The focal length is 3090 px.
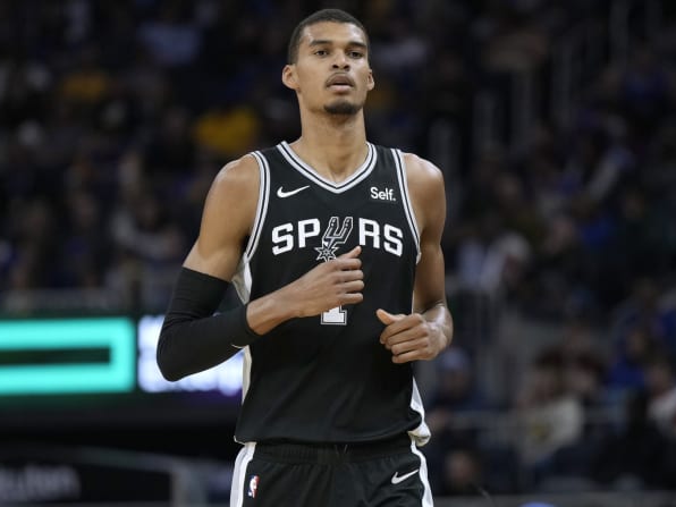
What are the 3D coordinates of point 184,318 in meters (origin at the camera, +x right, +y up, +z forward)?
(-0.49, -0.21, 9.82)

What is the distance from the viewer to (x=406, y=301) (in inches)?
389

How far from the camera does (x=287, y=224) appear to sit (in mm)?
9719

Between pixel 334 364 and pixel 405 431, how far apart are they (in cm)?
34

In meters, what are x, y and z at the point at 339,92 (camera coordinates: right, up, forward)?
(0.01, 0.51, 9.87)

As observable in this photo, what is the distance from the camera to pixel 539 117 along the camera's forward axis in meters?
34.9

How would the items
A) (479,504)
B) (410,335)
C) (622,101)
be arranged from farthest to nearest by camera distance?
(622,101) → (479,504) → (410,335)

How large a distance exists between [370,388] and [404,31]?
27109 mm

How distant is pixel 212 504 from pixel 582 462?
445 cm

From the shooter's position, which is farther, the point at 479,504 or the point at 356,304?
the point at 479,504

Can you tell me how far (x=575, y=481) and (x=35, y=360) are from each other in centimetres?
562

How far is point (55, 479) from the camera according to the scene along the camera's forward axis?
26159 mm

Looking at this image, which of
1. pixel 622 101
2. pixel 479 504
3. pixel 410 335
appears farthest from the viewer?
pixel 622 101

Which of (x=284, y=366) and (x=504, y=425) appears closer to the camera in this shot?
(x=284, y=366)

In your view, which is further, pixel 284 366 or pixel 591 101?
pixel 591 101

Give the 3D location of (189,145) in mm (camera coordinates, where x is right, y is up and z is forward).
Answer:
(-1626, 1184, 34002)

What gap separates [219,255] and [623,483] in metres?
12.4

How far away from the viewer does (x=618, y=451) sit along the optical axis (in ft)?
73.2

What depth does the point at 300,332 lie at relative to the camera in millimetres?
9594

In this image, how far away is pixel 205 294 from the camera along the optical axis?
32.4 ft

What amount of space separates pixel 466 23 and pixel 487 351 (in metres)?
9.71

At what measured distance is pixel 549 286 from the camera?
1092 inches

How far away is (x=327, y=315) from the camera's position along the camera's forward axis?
958 cm
